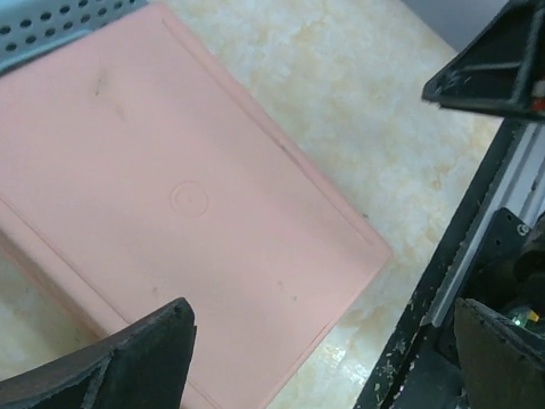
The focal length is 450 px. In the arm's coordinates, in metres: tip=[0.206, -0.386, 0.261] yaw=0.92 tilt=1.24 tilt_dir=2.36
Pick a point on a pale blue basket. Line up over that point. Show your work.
Pale blue basket: at (9, 22)
Spot straight below the gripper: (241, 360)
Offset right in the picture ≈ -0.174 m
Offset up in the picture ≈ 0.215 m
Picture right, in the arm's axes = (cos(yaw), sin(yaw)) = (cos(0.92), sin(0.92)) = (0.606, 0.796)
Picture up, in the arm's axes = (-sin(yaw), cos(yaw)) = (-0.796, 0.606)
Move = offset right · picture right + offset up · picture up = -0.174 · (0.606, 0.796) + 0.215 · (-0.796, 0.606) = (-0.277, -0.008) m
New position = tip + move = (0.206, -0.386) + (-0.277, -0.008) = (-0.071, -0.394) m
Distance to move = √((-0.277)² + (-0.008)²) = 0.277 m
Lined up already (within 0.02 m)? 0.277 ≥ 0.02, so no
